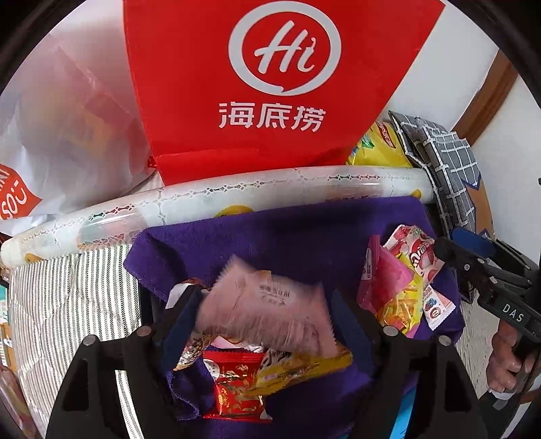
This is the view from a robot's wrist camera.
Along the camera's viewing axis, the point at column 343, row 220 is 8 inches out.
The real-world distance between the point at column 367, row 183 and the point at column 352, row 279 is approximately 4 inches.
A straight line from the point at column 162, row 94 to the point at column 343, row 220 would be 8 inches long.
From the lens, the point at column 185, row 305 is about 4 inches away.
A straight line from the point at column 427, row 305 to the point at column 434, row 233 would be 4 inches long.
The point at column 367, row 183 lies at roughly 8 inches from the camera.
